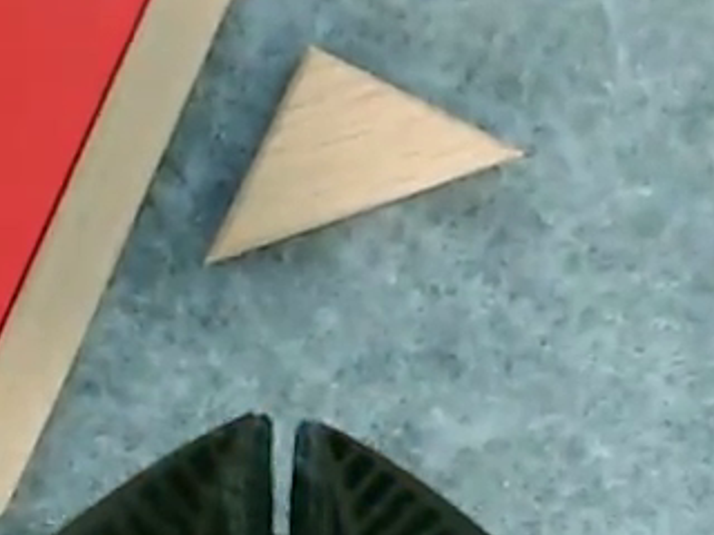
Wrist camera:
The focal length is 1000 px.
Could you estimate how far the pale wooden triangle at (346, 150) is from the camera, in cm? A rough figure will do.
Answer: It's 14 cm away.
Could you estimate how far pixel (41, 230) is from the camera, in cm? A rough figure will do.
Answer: It's 14 cm away.
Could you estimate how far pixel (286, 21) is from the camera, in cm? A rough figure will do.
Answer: It's 15 cm away.
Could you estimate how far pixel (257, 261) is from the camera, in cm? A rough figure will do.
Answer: It's 15 cm away.
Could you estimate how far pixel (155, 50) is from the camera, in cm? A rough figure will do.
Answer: It's 14 cm away.
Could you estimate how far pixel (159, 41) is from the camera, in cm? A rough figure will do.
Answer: It's 14 cm away.
